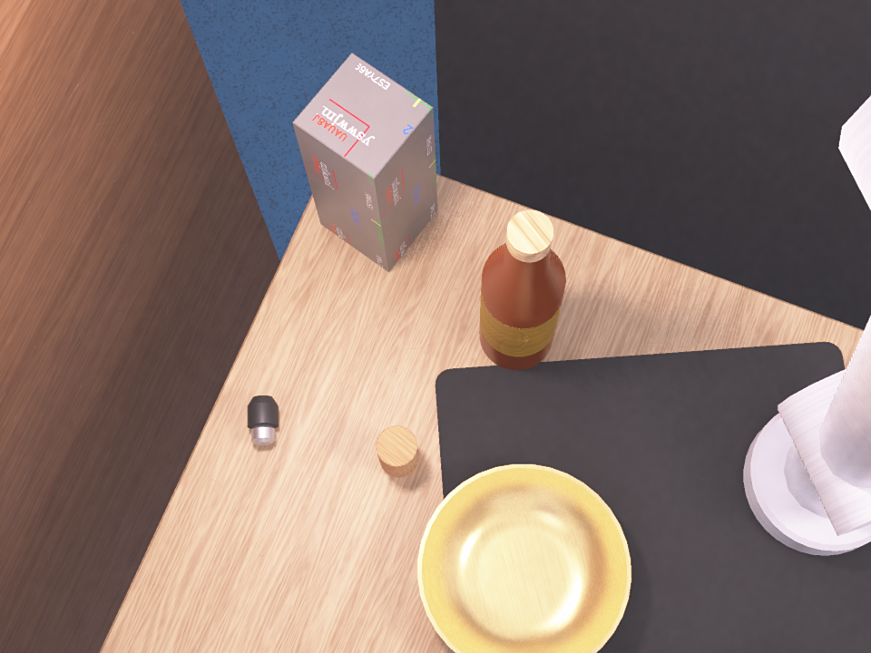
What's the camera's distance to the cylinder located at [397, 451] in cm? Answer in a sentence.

From the viewpoint of this photo, the cylinder located at [397, 451] is 100.7 centimetres away.

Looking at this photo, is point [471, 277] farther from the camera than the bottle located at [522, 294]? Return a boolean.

True

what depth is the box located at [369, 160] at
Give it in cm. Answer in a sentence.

In this image, the depth of the box located at [369, 160] is roughly 91.6 centimetres.

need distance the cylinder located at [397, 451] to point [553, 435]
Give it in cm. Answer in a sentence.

The actual distance between the cylinder located at [397, 451] and point [553, 435] is close to 13.1 centimetres.

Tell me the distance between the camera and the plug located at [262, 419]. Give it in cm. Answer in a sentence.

In camera coordinates, the plug located at [262, 419] has a depth of 103.9 centimetres.

